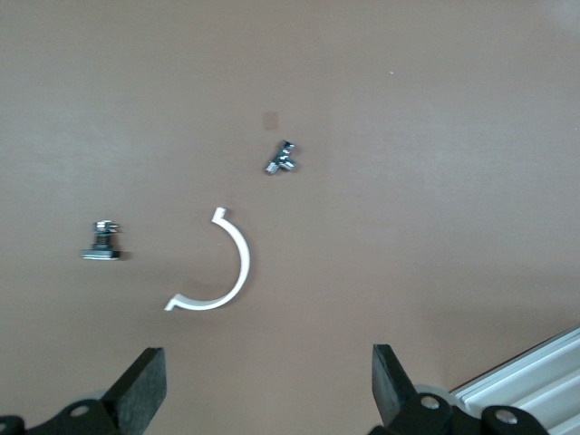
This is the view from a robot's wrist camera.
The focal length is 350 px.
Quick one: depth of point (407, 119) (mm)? I'd estimate 581mm.
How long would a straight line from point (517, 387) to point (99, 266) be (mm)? I'd say 730mm.
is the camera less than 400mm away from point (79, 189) Nope
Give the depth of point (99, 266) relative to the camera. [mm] Somewhere near 600mm.
